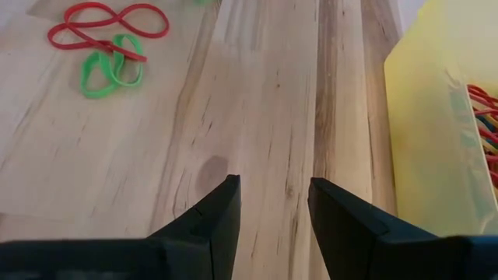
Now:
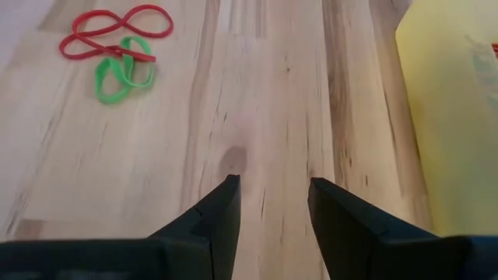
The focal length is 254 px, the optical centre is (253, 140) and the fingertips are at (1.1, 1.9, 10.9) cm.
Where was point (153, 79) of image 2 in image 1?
[141, 79]
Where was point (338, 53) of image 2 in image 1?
[329, 75]
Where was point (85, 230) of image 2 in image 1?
[51, 228]
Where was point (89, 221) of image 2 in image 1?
[57, 218]
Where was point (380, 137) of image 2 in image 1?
[360, 162]
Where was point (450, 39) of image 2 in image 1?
[432, 74]
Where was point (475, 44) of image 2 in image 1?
[452, 81]
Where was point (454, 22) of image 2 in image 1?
[437, 59]
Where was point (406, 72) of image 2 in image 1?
[390, 103]
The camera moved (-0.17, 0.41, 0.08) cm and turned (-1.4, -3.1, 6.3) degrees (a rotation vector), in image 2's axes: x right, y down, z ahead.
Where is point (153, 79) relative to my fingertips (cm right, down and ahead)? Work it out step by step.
In image 1: (141, 79)
Lens distortion: small
Without the rotation = (141, 79) rotated by (1.4, 3.1, -6.3) degrees = (150, 86)
Parallax in y = 86 - 79 = 7 px, too small to triangulate
Estimated depth: about 17.3 cm
Right of the camera = (x - centre x) * depth / focal length = (153 - 253) * 17.3 / 254 = -6.8 cm
Down from the camera = (y - centre y) * depth / focal length = (79 - 140) * 17.3 / 254 = -4.2 cm
Offset = (right, down, depth) - fingertips = (-6.8, -4.2, 17.3) - (1.1, 1.9, 10.9) = (-7.9, -6.1, 6.4) cm
Would the fingertips close on that exact spot? no
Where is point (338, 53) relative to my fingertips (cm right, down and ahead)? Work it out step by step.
In image 1: (329, 75)
Lens distortion: small
Without the rotation = (329, 75) rotated by (1.4, 3.1, -6.3) degrees = (337, 58)
Parallax in y = 58 - 53 = 5 px, too small to triangulate
Estimated depth: about 20.1 cm
Right of the camera = (x - centre x) * depth / focal length = (338 - 253) * 20.1 / 254 = 6.7 cm
Down from the camera = (y - centre y) * depth / focal length = (53 - 140) * 20.1 / 254 = -6.9 cm
Offset = (right, down, depth) - fingertips = (6.7, -6.9, 20.1) - (1.1, 1.9, 10.9) = (5.6, -8.8, 9.2) cm
Would the fingertips close on that exact spot? no
